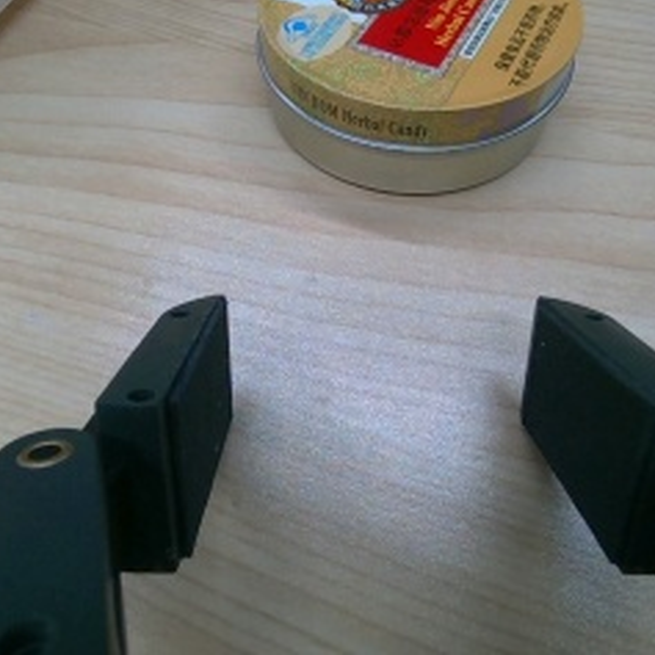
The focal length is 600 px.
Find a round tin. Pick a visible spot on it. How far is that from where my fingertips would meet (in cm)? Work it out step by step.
Where the fingertips would meet: pixel (378, 358), depth ≈ 11.2 cm
Round tin: pixel (418, 78), depth ≈ 11.7 cm
Forward = object depth − fingertip depth = 11.7 − 11.2 = 0.5 cm
Right of the fingertips ≈ 0.8 cm
Down from the fingertips ≈ -5.4 cm
Straight-line distance = √(forward² + right² + down²) = √(0.5² + 0.8² + (-5.4)²) = 5.5 cm
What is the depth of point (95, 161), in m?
0.139
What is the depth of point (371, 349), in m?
0.115
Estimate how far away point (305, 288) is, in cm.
12.2
